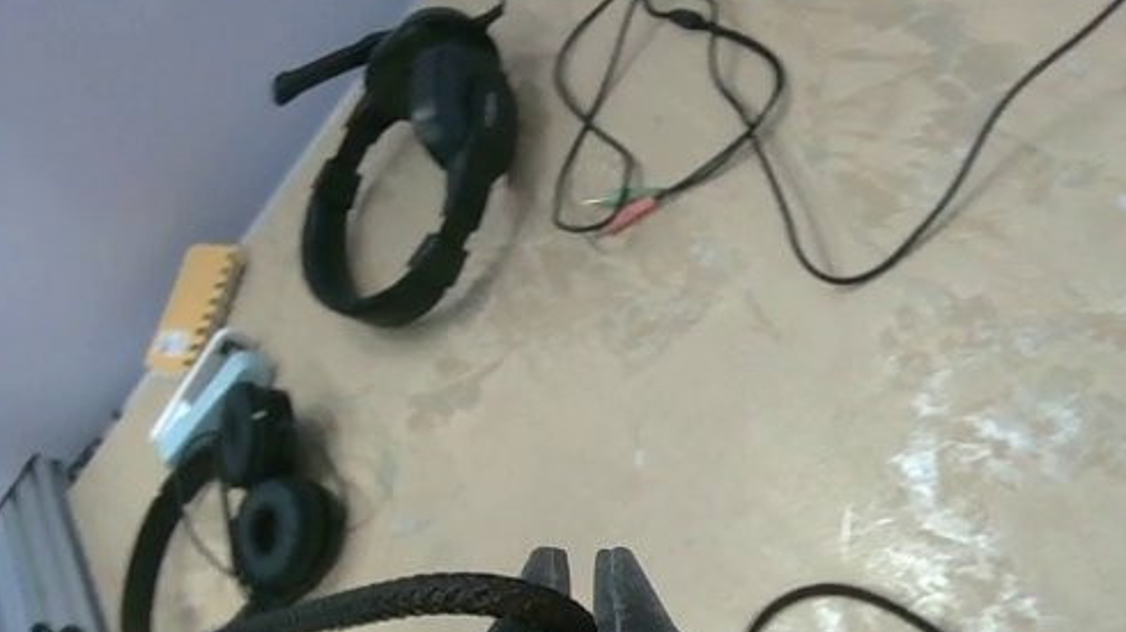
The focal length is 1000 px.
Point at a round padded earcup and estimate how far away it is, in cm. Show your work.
Location: (256, 412)
Edge pixels: (257, 387), (257, 483)
Span in pixels = 483 - 387 = 96 px
True span ~ 5.8 cm
Distance = focal length * true span / span in pixels = 1000 * 5.8 / 96 = 60.4 cm
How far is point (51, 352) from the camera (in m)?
0.812
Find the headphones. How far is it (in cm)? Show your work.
Location: (437, 83)
Edge pixels: (382, 33), (432, 307)
Span in pixels = sqrt((432 - 382)**2 + (307 - 33)**2) = 279 px
True span ~ 17.2 cm
Distance = focal length * true span / span in pixels = 1000 * 17.2 / 279 = 61.6 cm
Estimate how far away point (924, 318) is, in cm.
42.5
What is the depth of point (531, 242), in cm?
58.0
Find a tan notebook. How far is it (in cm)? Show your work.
Location: (214, 260)
Edge pixels: (171, 370), (222, 245)
Span in pixels = sqrt((222 - 171)**2 + (370 - 245)**2) = 135 px
True span ~ 10.4 cm
Distance = focal length * true span / span in pixels = 1000 * 10.4 / 135 = 77.0 cm
